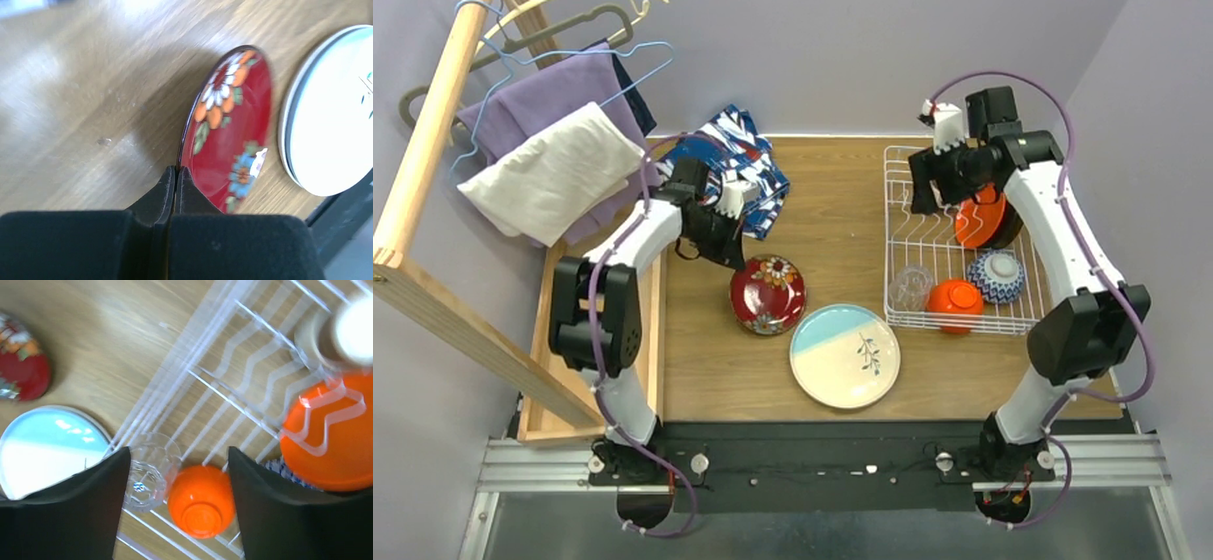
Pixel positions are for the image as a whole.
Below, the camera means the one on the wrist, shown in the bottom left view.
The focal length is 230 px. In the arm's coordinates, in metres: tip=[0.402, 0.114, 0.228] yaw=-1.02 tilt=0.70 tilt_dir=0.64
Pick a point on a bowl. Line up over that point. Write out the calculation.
Bowl: pixel (201, 504)
Spot straight below the gripper: (194, 410)
Offset right in the picture ≈ 0.011 m
Offset up in the picture ≈ -0.117 m
Picture right, in the arm's axes = (cos(yaw), sin(yaw)) = (cos(-1.02), sin(-1.02)) = (0.523, -0.852)
Picture up, in the arm's axes = (-sin(yaw), cos(yaw)) = (0.852, 0.523)
Move = offset right × picture right + offset up × picture up = 0.011 × (0.523, -0.852) + (-0.117) × (0.852, 0.523) = (-0.094, -0.071) m
Goal = tip + move = (0.402, 0.114) + (-0.094, -0.071) = (0.308, 0.043) m
Distance to move = √((-0.094)² + (-0.071)²) = 0.118 m
Lined up to begin with (within 0.02 m)? 0.118 ≥ 0.02, so no
